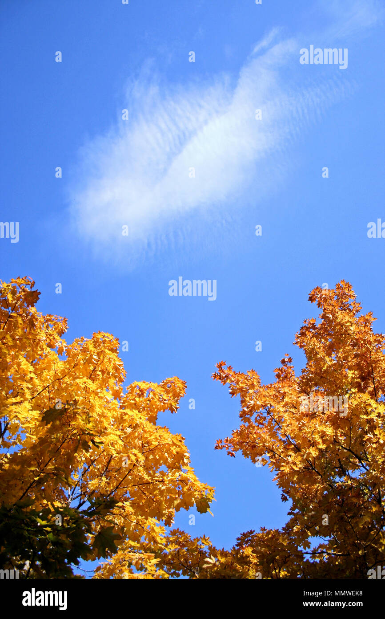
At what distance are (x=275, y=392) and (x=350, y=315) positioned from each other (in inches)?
85.7

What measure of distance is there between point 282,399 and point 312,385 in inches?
27.5

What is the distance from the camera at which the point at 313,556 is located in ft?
25.9

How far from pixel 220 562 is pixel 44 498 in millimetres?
3582

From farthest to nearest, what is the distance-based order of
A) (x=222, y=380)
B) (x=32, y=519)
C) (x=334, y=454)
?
(x=222, y=380)
(x=334, y=454)
(x=32, y=519)

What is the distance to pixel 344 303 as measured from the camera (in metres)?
9.66

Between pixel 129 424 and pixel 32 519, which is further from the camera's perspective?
pixel 129 424

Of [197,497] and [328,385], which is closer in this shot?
[197,497]

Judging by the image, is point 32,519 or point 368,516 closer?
point 32,519

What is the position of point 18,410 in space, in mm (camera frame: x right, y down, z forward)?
(-2238, 1300, 5738)

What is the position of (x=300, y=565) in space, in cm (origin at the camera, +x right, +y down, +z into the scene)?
(176, 414, 724)

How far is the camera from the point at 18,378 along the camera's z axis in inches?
274

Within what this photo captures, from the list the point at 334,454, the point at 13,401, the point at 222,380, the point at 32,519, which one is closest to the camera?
the point at 32,519

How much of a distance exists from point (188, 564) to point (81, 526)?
163 inches

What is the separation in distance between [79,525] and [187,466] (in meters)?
2.68

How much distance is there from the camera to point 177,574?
8133 mm

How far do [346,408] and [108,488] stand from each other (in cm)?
408

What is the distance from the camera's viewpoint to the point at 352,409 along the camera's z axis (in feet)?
23.8

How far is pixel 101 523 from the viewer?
6844 millimetres

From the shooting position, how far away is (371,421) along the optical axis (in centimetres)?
710

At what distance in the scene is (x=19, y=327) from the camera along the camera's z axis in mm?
6496

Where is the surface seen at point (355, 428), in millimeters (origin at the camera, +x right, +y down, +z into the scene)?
(2621, 1908, 7160)

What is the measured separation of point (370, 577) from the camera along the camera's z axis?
21.2 feet
